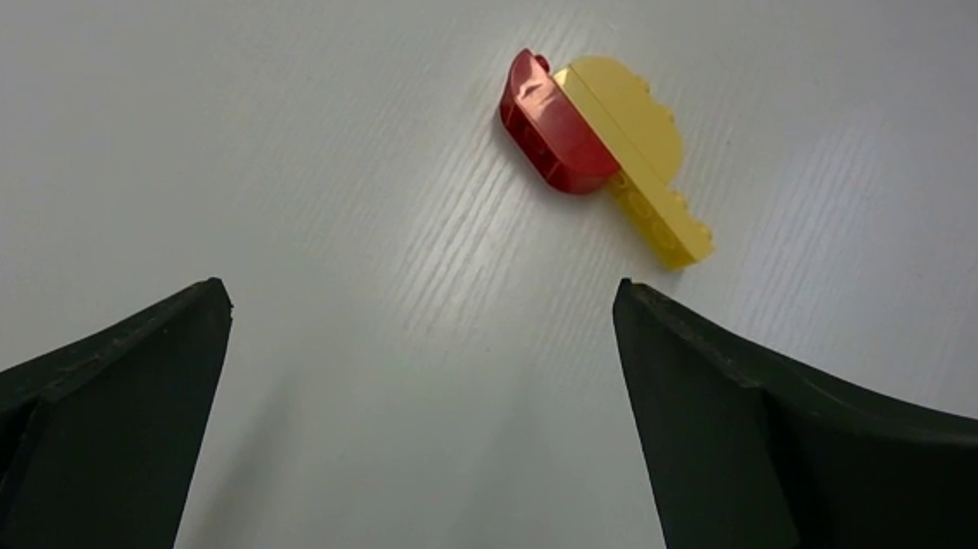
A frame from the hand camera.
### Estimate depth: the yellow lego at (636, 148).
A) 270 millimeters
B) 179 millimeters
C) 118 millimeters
A

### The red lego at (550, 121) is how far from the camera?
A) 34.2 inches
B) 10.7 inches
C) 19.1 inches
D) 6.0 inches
B

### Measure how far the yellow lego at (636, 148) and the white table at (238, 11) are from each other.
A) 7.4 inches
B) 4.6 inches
A

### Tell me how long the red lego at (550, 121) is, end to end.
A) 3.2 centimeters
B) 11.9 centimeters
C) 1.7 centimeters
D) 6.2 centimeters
D

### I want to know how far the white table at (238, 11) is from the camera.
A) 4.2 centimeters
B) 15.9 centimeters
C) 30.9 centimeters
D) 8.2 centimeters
C

